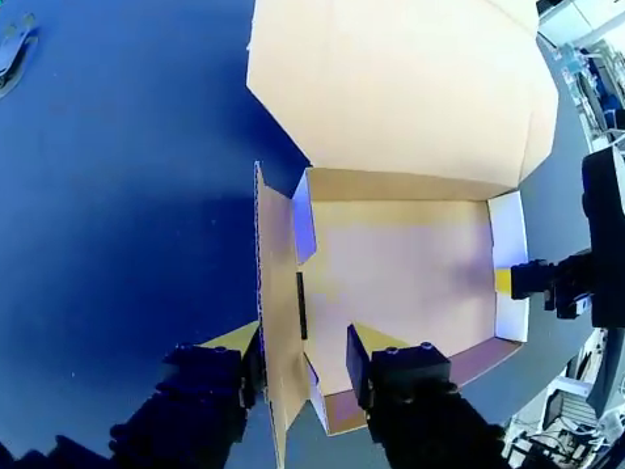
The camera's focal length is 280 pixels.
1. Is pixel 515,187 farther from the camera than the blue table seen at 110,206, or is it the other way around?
pixel 515,187
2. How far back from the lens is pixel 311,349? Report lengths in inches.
approx. 6.8 in
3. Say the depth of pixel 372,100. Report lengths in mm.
approx. 122 mm
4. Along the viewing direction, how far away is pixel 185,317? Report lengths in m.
approx. 0.155 m
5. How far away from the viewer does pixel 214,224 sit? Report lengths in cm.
approx. 16.4 cm
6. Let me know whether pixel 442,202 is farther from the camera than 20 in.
no
